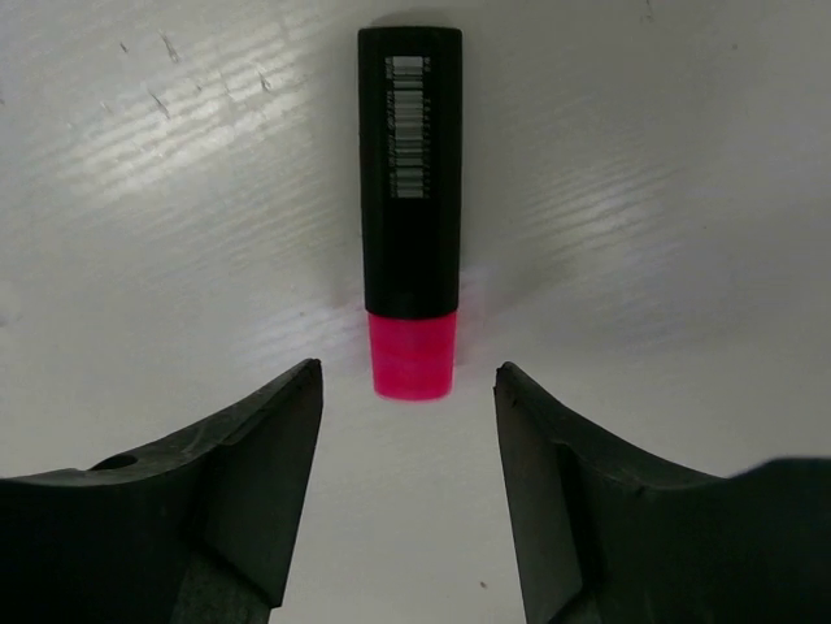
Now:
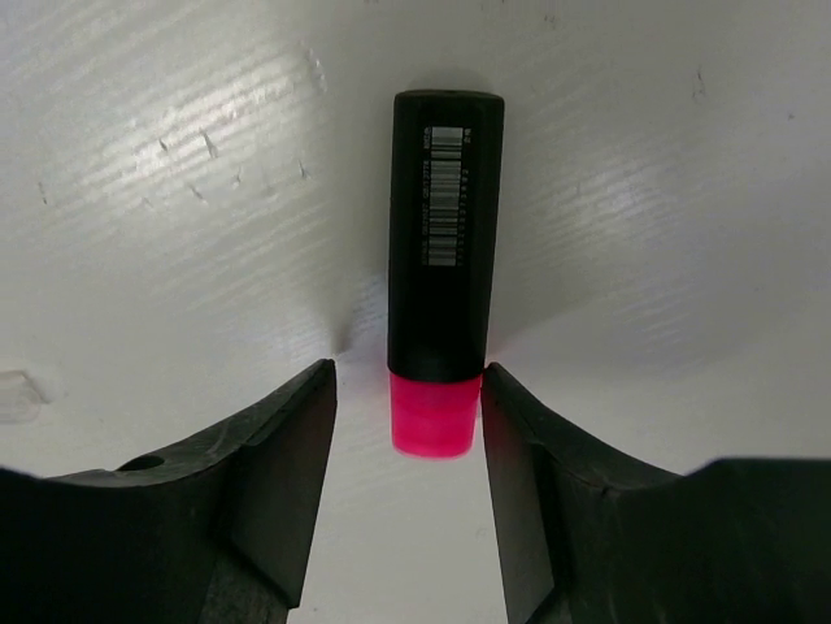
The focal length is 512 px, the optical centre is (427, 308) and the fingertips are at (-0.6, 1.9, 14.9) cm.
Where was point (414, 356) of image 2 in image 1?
[390, 293]
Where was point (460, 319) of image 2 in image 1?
[429, 254]
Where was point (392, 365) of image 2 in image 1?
[370, 306]
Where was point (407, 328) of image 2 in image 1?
[378, 263]
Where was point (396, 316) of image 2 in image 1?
[370, 251]
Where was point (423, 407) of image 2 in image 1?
[402, 348]
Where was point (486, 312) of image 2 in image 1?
[456, 252]
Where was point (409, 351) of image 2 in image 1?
[385, 289]
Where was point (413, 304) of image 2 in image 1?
[383, 238]
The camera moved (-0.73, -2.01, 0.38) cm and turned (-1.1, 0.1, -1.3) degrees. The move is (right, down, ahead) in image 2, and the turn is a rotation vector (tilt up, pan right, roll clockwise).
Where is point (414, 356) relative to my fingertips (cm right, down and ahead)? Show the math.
Same point in image 1: (390, 293)
Lens distortion: small
Without the rotation = (390, 293) rotated by (1.1, -0.1, 1.3) degrees = (390, 282)
Shift in y = 282 - 356 = -74 px
Pixels from centre = 282 - 308 = -26 px
Depth = (focal length * move down - pixels from centre * move ahead) / shift = (512 * (-2.01) - (-26) * 0.38) / (-74) = (-1029.12 - (-9.88)) / (-74) = -1019.24 / (-74) = 13.8 cm
Right of the camera = (x - centre x) * depth / focal length = (414 - 427) * 13.8 / 512 = -0.4 cm
Down from the camera = (y - centre y) * depth / focal length = (356 - 308) * 13.8 / 512 = 1.3 cm
Offset = (right, down, depth) - fingertips = (-0.4, 1.3, 13.8) - (-0.6, 1.9, 14.9) = (0.2, -0.6, -1.1) cm
Would the fingertips close on that exact spot? maybe
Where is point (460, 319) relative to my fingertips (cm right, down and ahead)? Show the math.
Same point in image 1: (429, 254)
Lens distortion: small
Without the rotation = (429, 254) rotated by (1.1, -0.1, 1.3) degrees = (429, 244)
Shift in y = 244 - 319 = -75 px
Pixels from centre = 244 - 308 = -64 px
Depth = (focal length * move down - pixels from centre * move ahead) / shift = (512 * (-2.01) - (-64) * 0.38) / (-75) = (-1029.12 - (-24.32)) / (-75) = -1004.8 / (-75) = 13.4 cm
Right of the camera = (x - centre x) * depth / focal length = (460 - 427) * 13.4 / 512 = 0.9 cm
Down from the camera = (y - centre y) * depth / focal length = (319 - 308) * 13.4 / 512 = 0.3 cm
Offset = (right, down, depth) - fingertips = (0.9, 0.3, 13.4) - (-0.6, 1.9, 14.9) = (1.5, -1.6, -1.5) cm
Would the fingertips close on that exact spot? no
